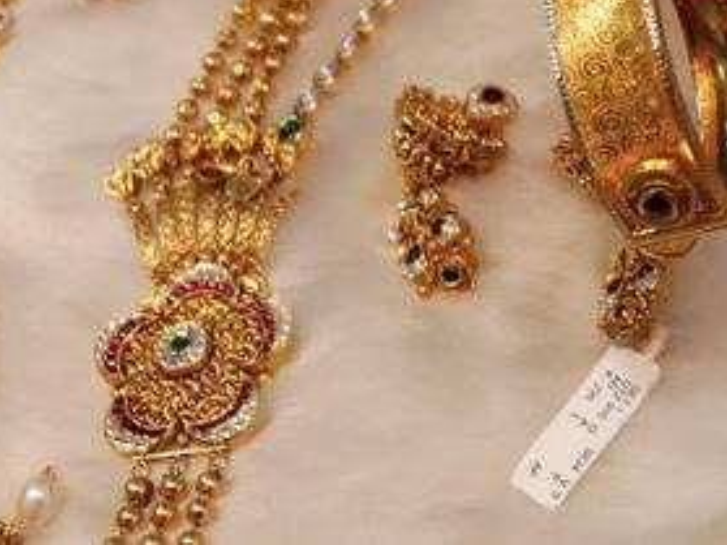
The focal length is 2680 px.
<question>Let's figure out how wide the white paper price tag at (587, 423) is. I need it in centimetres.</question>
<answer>1.1 centimetres</answer>
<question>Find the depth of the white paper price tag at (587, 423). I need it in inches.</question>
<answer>19.6 inches</answer>
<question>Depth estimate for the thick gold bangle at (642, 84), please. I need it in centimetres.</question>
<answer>46.2 centimetres</answer>
